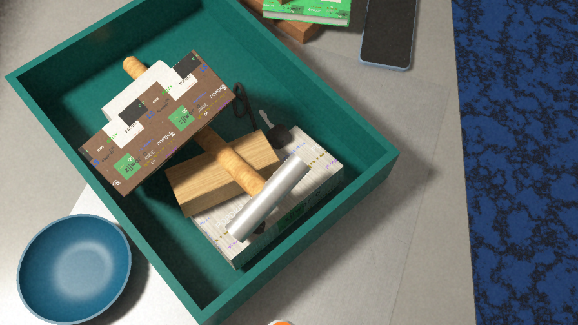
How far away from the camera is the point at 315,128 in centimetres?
69.8

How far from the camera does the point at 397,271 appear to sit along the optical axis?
619 millimetres

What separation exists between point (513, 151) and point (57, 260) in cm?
144.8

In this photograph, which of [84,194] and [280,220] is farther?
[84,194]

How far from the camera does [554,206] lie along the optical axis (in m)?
1.563

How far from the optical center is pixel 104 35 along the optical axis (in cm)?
68.7

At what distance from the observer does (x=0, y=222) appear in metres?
0.633

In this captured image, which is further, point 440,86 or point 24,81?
point 440,86

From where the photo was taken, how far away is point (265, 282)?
60.0 centimetres

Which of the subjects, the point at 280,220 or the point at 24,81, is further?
the point at 24,81

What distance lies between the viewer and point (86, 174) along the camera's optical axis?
22.89 inches

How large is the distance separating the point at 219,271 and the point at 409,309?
23.1 centimetres

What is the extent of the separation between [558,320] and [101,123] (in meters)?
1.338

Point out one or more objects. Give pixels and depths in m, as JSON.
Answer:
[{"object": "block", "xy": [211, 178], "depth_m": 0.579}, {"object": "box", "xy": [157, 124], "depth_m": 0.541}, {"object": "bowl", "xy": [73, 269], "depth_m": 0.605}, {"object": "hammer", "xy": [242, 173], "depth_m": 0.566}]

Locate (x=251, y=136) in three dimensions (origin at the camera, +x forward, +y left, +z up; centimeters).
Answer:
(61.0, 4.5, 3.1)

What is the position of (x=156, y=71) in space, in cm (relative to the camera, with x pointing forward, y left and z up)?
(64.2, 16.8, 11.6)

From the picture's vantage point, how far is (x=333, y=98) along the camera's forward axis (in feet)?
2.083

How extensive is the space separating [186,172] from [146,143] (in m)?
0.066
